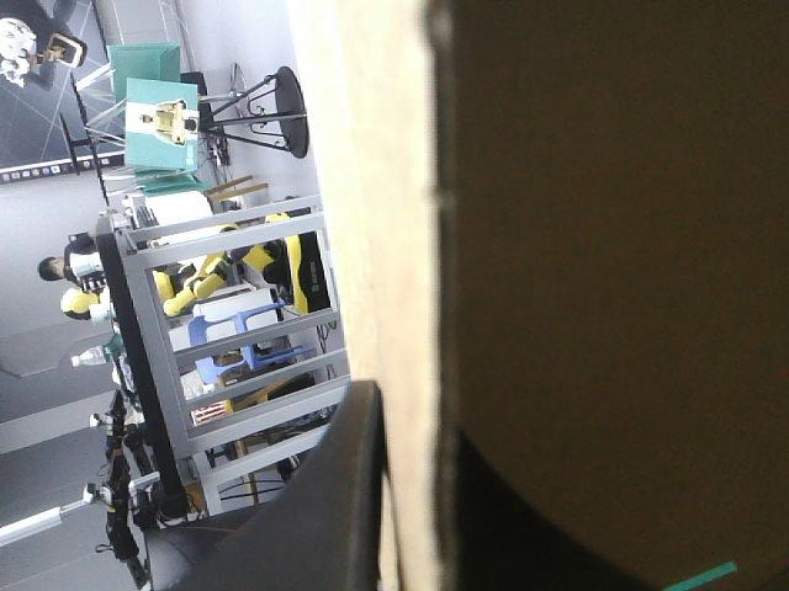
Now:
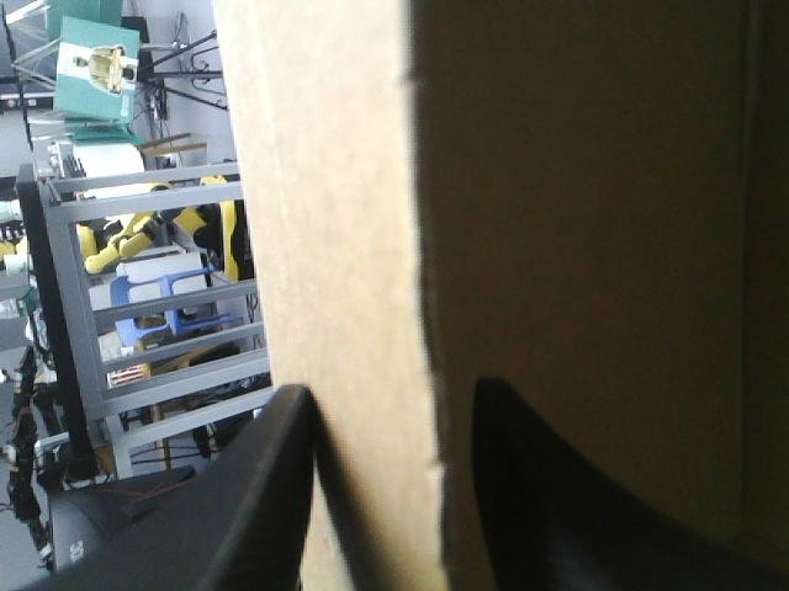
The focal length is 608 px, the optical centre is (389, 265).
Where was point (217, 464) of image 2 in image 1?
on the gripper
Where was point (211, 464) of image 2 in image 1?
on the gripper
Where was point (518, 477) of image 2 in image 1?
on the gripper
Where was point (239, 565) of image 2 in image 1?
on the gripper
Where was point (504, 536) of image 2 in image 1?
on the gripper
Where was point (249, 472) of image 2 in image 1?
on the gripper
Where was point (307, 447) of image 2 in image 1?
on the gripper
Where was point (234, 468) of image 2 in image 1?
on the gripper
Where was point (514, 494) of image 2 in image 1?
on the gripper
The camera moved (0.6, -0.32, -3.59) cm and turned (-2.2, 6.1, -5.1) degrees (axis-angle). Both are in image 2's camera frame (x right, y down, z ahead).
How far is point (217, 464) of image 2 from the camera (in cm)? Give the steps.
In image 1: it moves with the camera, so can't triangulate
Estimated depth ~ 8.6 cm
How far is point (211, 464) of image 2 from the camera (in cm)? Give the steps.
In image 1: it moves with the camera, so can't triangulate
Estimated depth ~ 8.6 cm
